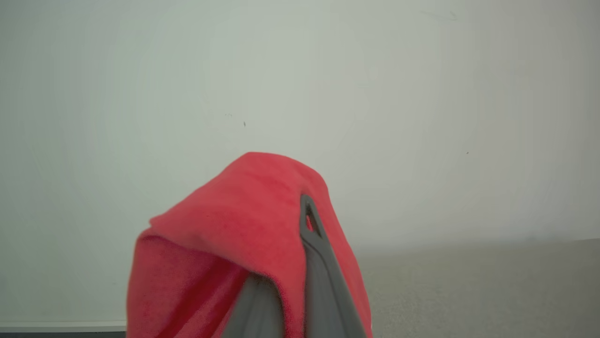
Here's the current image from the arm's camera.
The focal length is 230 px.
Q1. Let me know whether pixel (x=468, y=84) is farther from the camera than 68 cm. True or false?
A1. false

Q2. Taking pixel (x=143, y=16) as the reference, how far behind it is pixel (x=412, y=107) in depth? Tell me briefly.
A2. 9.6 cm farther.

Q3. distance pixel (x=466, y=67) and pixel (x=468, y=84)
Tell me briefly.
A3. Best guess: 3.7 cm.

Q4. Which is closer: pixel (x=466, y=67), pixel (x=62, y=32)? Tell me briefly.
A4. Pixel (x=62, y=32) is closer.

